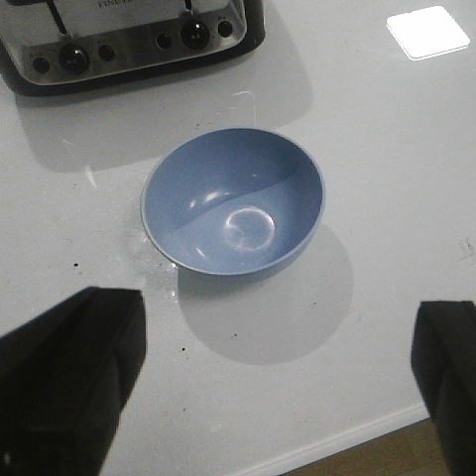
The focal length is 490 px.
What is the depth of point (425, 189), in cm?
42.0
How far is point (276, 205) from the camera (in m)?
0.407
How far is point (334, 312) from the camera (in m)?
0.361
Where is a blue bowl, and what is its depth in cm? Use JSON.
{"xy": [233, 198], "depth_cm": 41.3}
